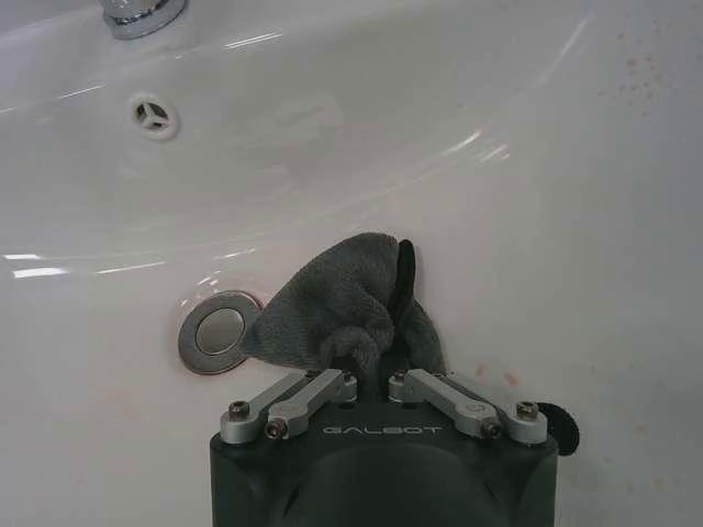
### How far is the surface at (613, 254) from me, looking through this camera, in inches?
8.3 inches.

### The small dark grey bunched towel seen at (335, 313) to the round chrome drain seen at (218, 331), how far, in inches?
4.1 inches.

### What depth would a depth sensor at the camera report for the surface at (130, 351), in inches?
11.0 inches.

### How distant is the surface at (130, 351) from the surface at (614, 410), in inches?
10.9 inches.

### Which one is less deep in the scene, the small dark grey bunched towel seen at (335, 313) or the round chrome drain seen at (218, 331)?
The small dark grey bunched towel.

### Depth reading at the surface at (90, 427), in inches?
10.3 inches.

